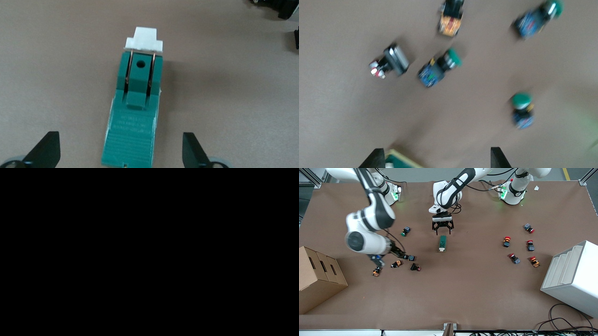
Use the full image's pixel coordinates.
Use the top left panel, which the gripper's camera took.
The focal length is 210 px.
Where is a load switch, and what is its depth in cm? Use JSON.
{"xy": [135, 116], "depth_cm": 19.1}
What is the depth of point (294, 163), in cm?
20.1
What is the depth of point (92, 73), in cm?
24.8
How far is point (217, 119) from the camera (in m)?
0.222
